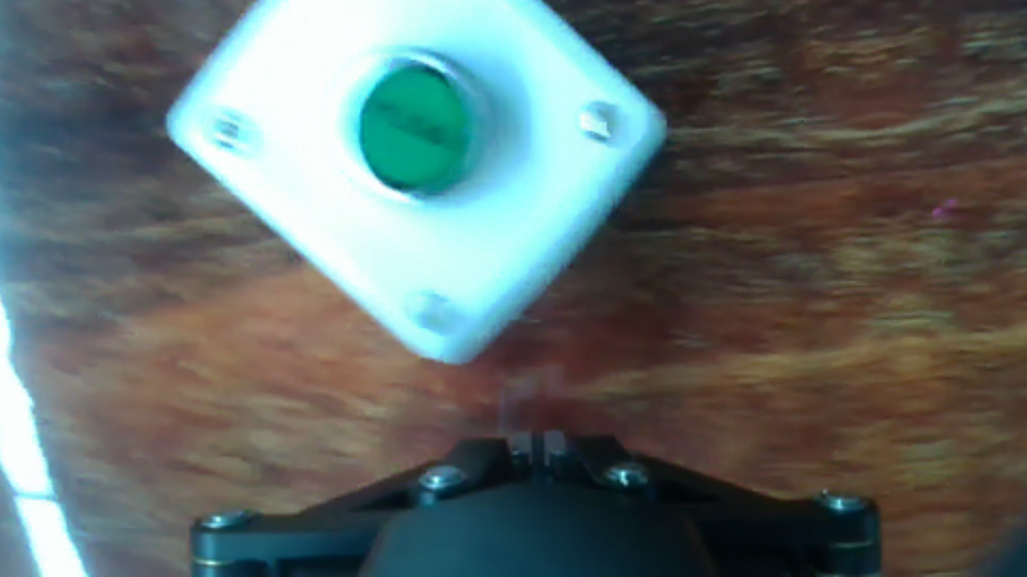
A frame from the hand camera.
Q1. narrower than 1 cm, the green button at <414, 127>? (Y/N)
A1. N.

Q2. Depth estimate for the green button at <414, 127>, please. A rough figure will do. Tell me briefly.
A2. The depth at the green button at <414, 127> is 18 cm.

